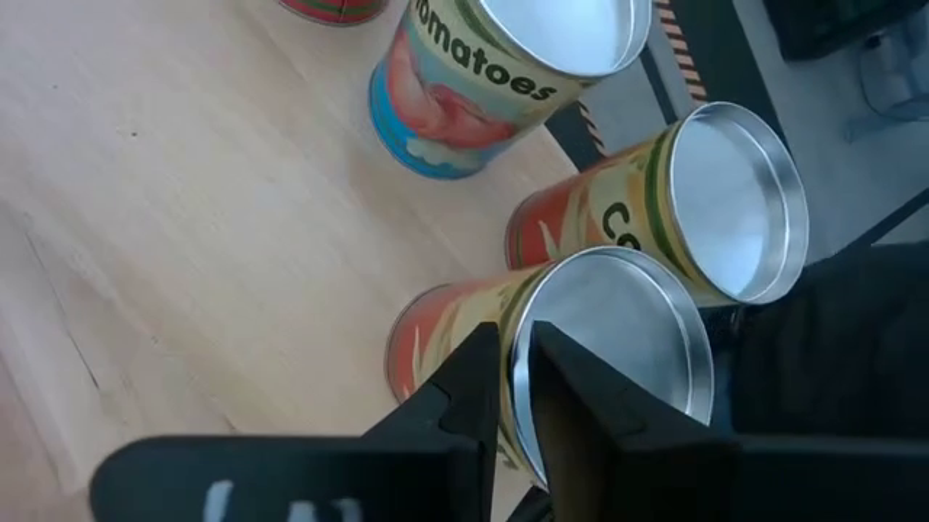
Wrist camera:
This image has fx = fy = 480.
- From the wrist camera, does the can located at (617, 341) show up left or right of the gripper?
- right
- Looking at this photo, what's the depth of the can located at (617, 341)?
- 126 mm
